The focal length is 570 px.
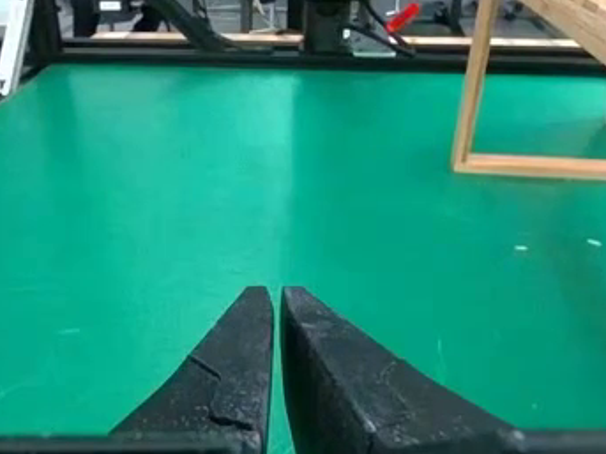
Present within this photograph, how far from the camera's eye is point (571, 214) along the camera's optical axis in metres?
0.424

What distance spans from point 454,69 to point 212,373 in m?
0.699

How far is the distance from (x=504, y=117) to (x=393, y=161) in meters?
0.167

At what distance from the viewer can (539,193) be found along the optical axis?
0.452 metres

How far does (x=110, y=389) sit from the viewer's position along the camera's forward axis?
0.883ft

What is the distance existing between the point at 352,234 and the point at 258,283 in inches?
3.24

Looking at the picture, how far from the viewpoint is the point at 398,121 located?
56.9 cm

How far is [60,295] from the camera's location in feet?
1.065

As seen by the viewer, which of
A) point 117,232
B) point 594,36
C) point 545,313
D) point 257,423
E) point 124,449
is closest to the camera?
point 124,449

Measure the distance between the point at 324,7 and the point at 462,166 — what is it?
1.049 feet

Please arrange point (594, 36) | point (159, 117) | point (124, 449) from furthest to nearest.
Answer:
1. point (159, 117)
2. point (594, 36)
3. point (124, 449)

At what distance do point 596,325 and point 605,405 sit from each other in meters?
0.057

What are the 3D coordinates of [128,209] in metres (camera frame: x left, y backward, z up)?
(0.130, -0.413, 0.013)

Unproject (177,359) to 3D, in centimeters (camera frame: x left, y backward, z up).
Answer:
(6.4, -28.7, -6.7)

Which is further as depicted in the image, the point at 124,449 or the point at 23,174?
the point at 23,174

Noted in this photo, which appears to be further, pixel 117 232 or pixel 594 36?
pixel 117 232

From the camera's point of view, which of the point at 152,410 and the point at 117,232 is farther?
the point at 117,232

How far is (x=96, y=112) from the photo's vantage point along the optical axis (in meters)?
0.581

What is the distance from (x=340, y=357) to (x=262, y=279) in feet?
0.887

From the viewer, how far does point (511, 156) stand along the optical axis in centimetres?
51.2

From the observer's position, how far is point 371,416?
2.53 inches

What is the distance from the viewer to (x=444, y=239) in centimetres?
39.1

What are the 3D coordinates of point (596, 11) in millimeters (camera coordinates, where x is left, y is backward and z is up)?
(-112, -235, 83)
